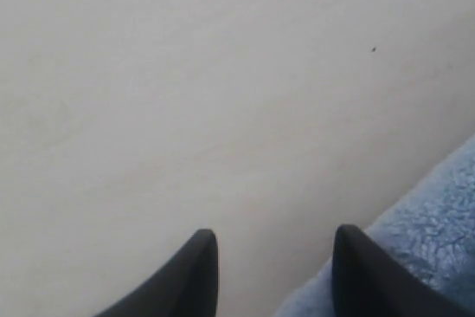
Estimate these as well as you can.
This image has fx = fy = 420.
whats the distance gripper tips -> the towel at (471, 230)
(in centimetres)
Approx. 5.3 centimetres.
